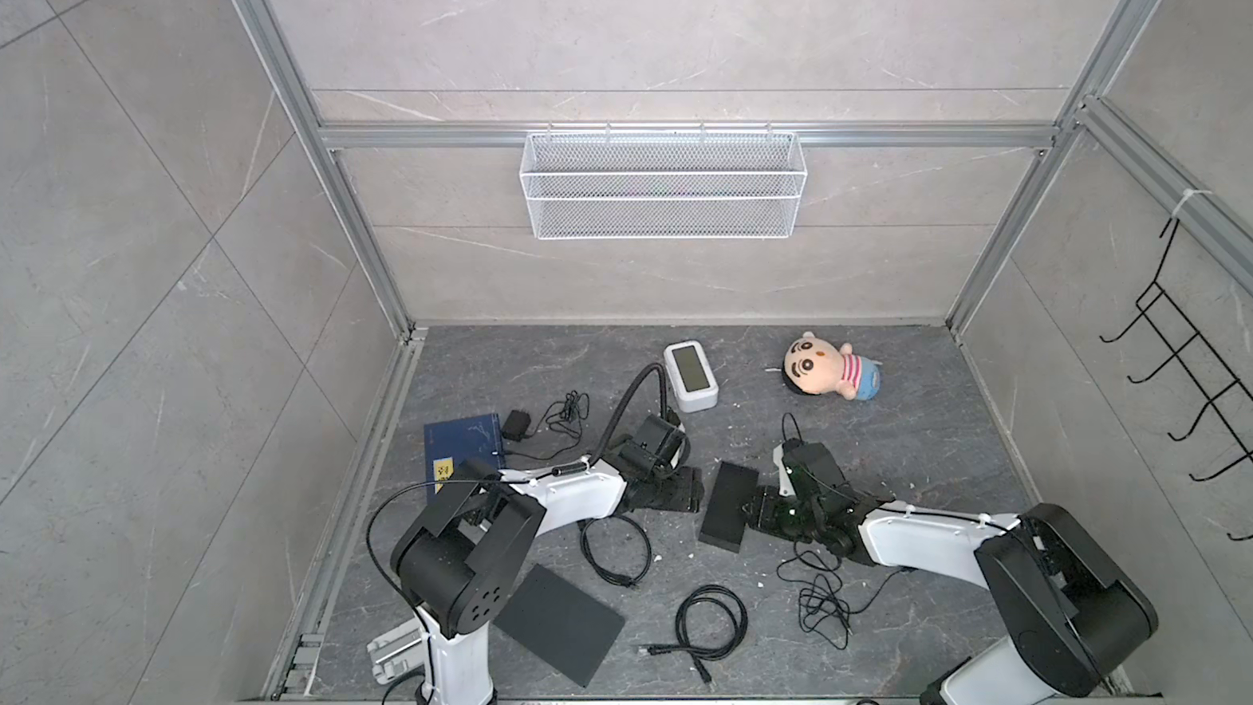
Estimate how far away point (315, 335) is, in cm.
96.7
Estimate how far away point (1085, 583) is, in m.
0.492
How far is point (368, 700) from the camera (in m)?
0.795
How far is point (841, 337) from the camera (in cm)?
122.5
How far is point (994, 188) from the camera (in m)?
1.034
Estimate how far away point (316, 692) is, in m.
0.794
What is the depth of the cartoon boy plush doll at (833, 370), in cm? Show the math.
True size ≈ 18.1 cm
Endpoints: (784, 355), (882, 384)
Size in the image = √((882 − 784)² + (384 − 355)²) = 102 px
Focal length ≈ 580 px
Depth = focal length × true size ÷ size in the image = 580 × 18.1 ÷ 102 = 102.9 cm
